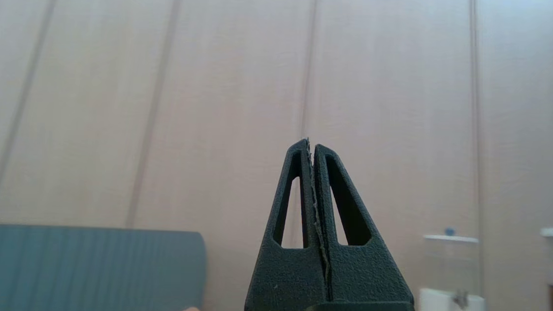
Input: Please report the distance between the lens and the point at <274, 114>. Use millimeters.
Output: 803
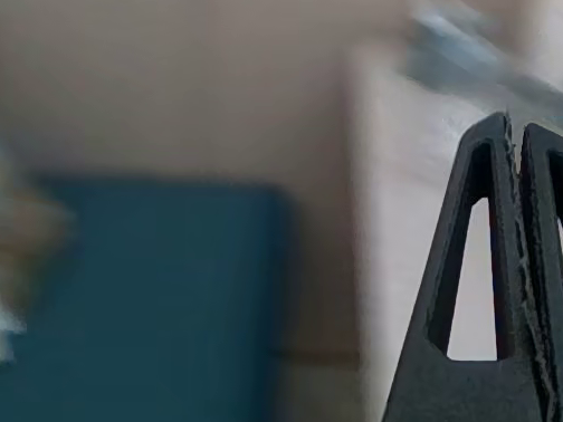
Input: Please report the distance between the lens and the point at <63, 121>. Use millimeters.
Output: 1458
